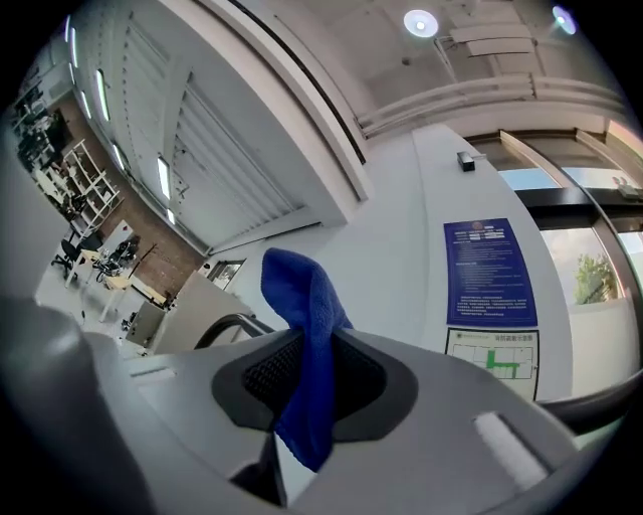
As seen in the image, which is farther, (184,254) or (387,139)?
(184,254)

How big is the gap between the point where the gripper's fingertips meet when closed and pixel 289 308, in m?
0.022

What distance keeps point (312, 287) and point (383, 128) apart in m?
3.168

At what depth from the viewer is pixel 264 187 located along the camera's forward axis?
1513mm

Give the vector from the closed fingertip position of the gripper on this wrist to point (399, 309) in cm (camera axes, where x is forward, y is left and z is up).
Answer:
(38.8, -28.8, -14.1)

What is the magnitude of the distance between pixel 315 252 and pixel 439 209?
79.6cm

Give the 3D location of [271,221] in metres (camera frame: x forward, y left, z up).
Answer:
(1.925, 0.650, 0.441)

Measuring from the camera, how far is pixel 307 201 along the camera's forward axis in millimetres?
1083

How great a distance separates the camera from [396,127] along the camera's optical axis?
77.50 inches

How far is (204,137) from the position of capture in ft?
3.682

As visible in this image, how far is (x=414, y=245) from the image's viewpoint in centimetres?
62.3

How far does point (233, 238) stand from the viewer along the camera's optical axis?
2904 millimetres

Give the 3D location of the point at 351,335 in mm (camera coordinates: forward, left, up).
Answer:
(89, -19, -51)

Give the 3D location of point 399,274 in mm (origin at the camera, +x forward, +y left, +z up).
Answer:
(587, -324, -78)

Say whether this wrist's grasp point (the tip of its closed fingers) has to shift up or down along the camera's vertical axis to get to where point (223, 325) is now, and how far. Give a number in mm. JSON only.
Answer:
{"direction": "down", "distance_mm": 73}

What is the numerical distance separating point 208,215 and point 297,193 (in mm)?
2300

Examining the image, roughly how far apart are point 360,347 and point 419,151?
1.831m

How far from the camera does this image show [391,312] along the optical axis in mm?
506

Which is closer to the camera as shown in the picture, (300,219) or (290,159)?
(290,159)

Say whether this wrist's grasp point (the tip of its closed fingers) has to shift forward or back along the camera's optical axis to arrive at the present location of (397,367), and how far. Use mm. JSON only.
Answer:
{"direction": "back", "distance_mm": 53}

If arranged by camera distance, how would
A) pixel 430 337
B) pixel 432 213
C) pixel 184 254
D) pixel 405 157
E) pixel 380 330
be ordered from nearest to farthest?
pixel 430 337
pixel 380 330
pixel 432 213
pixel 405 157
pixel 184 254

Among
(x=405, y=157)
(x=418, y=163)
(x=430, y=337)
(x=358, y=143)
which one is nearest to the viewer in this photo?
(x=430, y=337)

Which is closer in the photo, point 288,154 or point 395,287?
point 395,287

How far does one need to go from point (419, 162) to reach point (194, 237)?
18.743 ft

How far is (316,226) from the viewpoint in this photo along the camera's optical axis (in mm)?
1338

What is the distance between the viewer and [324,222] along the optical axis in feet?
3.893

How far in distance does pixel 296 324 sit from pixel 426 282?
1.840 feet
